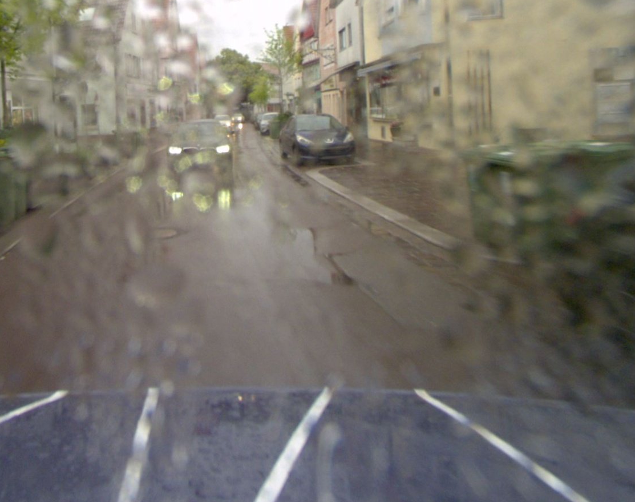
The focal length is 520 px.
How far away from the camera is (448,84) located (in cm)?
1638

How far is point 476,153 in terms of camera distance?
54.3 ft

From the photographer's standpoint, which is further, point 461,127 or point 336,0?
point 336,0

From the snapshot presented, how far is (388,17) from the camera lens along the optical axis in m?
18.6

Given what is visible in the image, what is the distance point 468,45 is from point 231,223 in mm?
10985

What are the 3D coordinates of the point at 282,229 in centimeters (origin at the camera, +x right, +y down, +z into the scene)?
(-57, -29, 812)

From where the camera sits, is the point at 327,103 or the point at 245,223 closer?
the point at 245,223

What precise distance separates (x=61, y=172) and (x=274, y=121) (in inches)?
831

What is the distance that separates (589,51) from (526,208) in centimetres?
1327

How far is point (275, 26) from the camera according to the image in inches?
1185

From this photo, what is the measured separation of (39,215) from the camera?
828cm

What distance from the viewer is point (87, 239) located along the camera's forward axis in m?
6.97

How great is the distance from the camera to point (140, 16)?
30.4m

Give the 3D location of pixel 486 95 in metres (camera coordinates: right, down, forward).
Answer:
(4.69, -4.55, 16.63)

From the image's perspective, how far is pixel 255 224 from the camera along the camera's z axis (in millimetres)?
8460

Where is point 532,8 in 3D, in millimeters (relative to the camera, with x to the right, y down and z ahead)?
(5909, -6894, 16112)

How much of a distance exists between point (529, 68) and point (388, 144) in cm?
692

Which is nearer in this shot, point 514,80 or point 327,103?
point 514,80

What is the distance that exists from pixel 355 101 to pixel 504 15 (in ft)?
53.2

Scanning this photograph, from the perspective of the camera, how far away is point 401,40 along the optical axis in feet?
56.6

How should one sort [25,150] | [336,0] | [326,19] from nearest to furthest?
[25,150] < [336,0] < [326,19]

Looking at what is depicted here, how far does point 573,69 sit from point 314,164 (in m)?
7.77

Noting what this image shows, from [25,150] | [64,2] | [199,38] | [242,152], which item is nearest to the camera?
[64,2]
